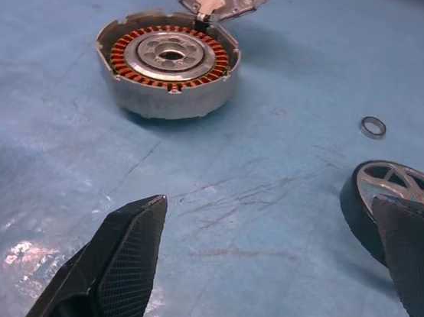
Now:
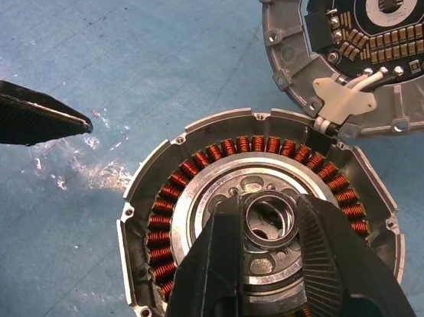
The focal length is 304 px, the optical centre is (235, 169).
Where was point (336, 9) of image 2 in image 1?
out of view
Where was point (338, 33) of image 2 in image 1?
out of view
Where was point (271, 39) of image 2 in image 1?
out of view
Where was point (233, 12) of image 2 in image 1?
out of view
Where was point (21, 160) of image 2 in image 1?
out of view
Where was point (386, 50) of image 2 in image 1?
out of view
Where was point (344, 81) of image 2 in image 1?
out of view
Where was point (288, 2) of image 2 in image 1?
out of view
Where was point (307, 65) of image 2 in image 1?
out of view
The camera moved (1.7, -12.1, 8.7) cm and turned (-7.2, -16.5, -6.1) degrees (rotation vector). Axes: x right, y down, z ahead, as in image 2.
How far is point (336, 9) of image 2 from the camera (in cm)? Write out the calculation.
Same point in image 1: out of view, so can't triangulate
Depth by eye ≈ 10.9 cm
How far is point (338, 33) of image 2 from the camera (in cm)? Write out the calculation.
Same point in image 1: out of view, so can't triangulate
Depth by eye ≈ 11.0 cm
